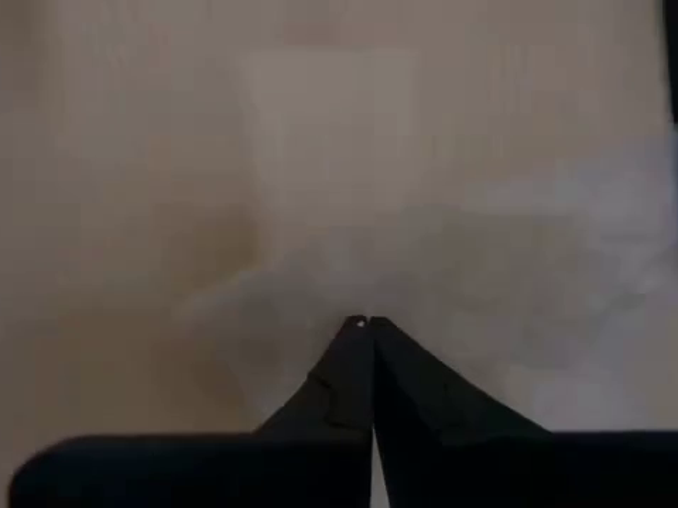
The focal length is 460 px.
Pixel x=252, y=62 lies at roughly 11 cm from the camera.
The scene depth at pixel x=246, y=304 is 11 cm.
As the crow flies, pixel x=174, y=158 to pixel x=58, y=347 is 5 cm.
